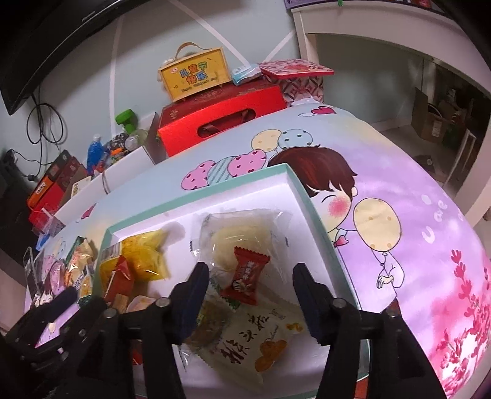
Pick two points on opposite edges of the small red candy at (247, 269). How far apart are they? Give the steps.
Real size ≈ 4.0 cm
Edge pixels: (237, 301), (253, 251)
Size in pixels = √((253 − 237)² + (301 − 251)²) = 52 px
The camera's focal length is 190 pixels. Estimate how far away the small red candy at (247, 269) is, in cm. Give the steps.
Depth = focal length × real size / size in pixels = 190 × 4.0 / 52 = 14.6 cm
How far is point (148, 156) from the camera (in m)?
0.386
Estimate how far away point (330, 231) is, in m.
0.178
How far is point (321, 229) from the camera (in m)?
0.161
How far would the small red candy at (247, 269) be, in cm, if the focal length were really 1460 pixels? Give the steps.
Depth = focal length × real size / size in pixels = 1460 × 4.0 / 52 = 112.3 cm
